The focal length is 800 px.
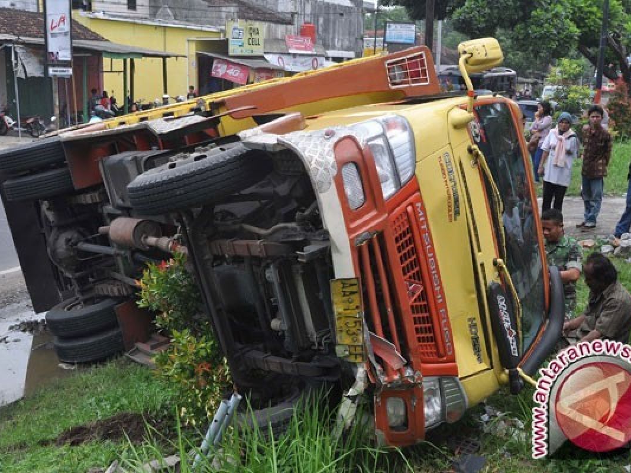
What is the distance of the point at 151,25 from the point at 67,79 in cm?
621

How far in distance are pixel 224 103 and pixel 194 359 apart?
5.94 ft

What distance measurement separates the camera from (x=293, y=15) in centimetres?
4506

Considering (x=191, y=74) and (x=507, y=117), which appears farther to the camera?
(x=191, y=74)

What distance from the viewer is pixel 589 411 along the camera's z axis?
143 inches

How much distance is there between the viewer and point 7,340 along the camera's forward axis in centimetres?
685

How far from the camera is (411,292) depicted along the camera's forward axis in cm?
350

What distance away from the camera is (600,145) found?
10.0 metres

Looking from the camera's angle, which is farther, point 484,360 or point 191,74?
point 191,74

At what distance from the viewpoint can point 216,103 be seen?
16.7 feet

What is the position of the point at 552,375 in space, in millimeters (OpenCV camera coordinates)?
(1061, 621, 3587)

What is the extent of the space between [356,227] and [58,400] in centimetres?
299

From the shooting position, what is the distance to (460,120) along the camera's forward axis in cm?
406

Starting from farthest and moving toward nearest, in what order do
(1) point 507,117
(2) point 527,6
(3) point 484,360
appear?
(2) point 527,6 > (1) point 507,117 > (3) point 484,360

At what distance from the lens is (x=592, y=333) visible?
192 inches

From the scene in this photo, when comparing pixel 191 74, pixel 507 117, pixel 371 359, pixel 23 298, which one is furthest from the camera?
pixel 191 74

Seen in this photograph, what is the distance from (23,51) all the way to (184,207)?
21741 mm

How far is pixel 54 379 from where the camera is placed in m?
5.88

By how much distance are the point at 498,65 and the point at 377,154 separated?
2.04 m

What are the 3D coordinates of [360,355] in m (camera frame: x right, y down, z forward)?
(0.18, 0.48, 3.21)

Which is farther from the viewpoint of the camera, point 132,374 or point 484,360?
point 132,374

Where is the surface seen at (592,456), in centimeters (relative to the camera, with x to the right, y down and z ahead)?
(131, 104, 379)

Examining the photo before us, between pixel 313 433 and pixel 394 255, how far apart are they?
0.85 meters
